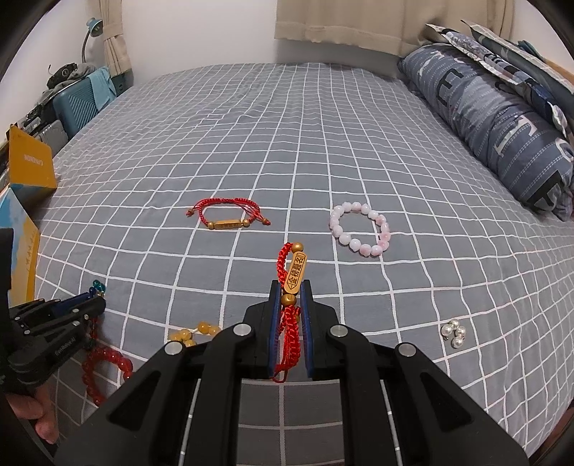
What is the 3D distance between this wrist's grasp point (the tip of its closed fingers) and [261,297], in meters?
0.062

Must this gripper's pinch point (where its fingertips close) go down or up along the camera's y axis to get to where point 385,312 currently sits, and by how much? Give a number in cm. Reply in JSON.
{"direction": "down", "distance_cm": 3.3}

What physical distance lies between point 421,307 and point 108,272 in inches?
13.10

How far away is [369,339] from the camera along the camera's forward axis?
0.160 meters

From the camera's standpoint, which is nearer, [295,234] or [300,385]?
[300,385]

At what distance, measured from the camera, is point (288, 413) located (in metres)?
0.122

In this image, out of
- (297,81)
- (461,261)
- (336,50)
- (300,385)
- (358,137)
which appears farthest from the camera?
(336,50)

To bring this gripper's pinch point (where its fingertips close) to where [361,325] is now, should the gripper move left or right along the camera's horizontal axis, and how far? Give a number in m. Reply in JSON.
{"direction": "right", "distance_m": 0.057}

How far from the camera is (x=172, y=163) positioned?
13.07 inches

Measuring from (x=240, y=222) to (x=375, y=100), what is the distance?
700 millimetres

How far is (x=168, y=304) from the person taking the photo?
0.556 feet

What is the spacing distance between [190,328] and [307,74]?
93.8 centimetres

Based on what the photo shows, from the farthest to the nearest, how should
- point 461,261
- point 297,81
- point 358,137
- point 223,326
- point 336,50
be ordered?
point 336,50, point 297,81, point 358,137, point 461,261, point 223,326

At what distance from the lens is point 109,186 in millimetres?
287

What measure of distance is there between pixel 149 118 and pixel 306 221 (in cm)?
65.6

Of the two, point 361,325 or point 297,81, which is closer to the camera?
point 361,325

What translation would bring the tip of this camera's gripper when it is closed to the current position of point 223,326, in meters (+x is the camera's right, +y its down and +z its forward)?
(-0.057, 0.039, 0.033)

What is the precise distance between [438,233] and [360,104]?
55.4 cm

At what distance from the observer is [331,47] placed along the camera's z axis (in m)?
0.737

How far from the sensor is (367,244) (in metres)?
0.224

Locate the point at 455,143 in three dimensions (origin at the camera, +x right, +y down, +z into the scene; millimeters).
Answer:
(502, -278, 499)

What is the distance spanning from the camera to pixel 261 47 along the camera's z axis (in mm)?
752

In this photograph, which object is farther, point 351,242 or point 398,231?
point 398,231

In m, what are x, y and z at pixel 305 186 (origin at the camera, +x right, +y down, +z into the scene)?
(0.018, -0.062, 0.290)

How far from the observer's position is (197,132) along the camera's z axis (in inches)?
16.68

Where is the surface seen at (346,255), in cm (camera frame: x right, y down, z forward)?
(5.5, 2.2, 21.7)

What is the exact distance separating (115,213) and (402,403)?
14.17 inches
